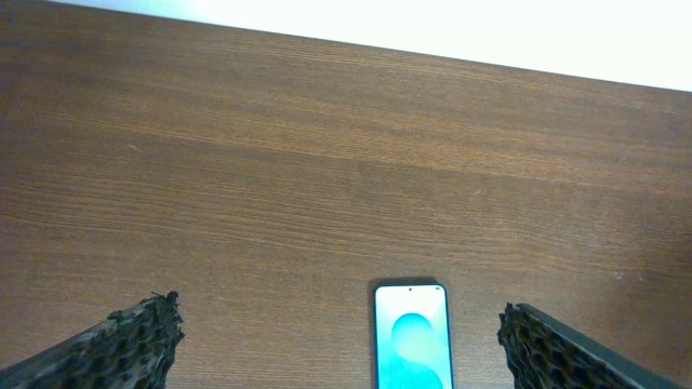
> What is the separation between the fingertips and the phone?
11 inches
